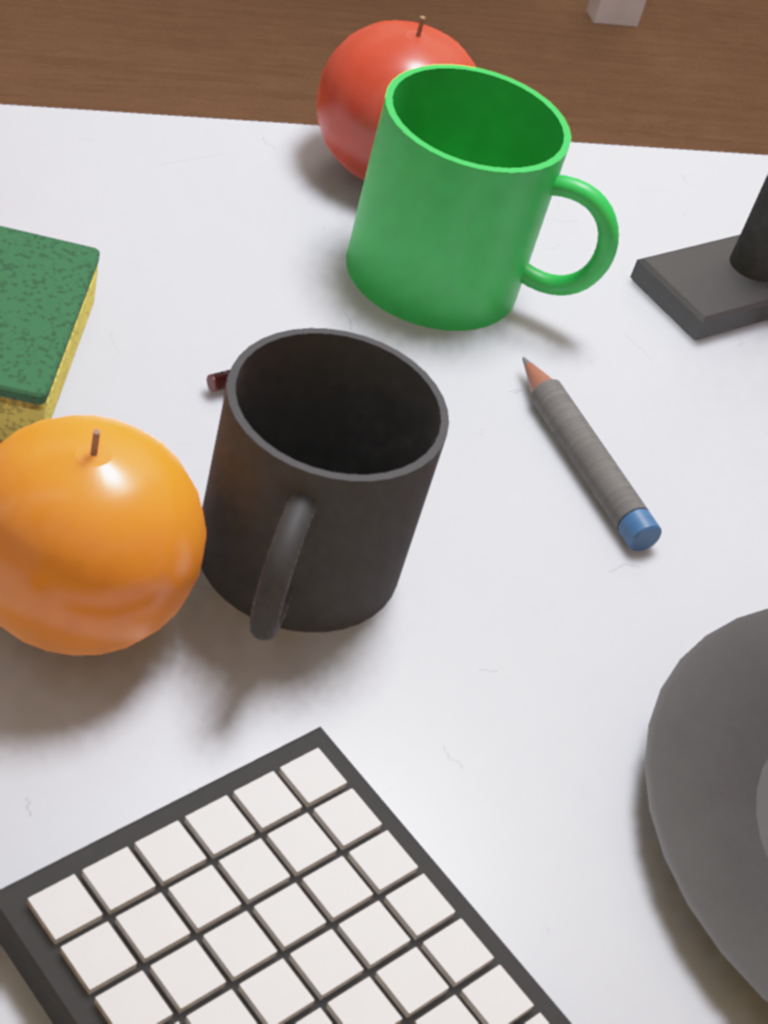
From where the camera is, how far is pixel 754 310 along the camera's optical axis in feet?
2.630

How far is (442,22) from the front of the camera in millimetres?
2474

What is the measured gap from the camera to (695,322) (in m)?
0.786

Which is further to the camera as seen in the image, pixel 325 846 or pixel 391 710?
pixel 391 710

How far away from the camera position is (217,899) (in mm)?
501

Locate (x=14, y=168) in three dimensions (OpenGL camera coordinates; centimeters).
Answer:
(-17.5, 16.3, -77.1)

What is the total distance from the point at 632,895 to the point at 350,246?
347mm

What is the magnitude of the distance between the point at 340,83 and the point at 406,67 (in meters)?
0.034

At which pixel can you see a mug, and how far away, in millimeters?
(335, 516), 564 millimeters

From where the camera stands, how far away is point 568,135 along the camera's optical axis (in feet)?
2.391

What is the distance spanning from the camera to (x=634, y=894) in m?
0.557

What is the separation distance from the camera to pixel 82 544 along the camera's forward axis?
1.720 feet

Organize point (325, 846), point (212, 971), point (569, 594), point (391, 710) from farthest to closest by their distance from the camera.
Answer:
point (569, 594)
point (391, 710)
point (325, 846)
point (212, 971)

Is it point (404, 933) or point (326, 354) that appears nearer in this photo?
point (404, 933)

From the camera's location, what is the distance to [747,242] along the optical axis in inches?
31.72

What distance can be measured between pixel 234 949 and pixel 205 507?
17.9 centimetres

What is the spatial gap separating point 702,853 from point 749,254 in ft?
1.170

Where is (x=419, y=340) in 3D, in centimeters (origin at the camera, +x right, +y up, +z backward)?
(1.6, 7.9, -74.6)
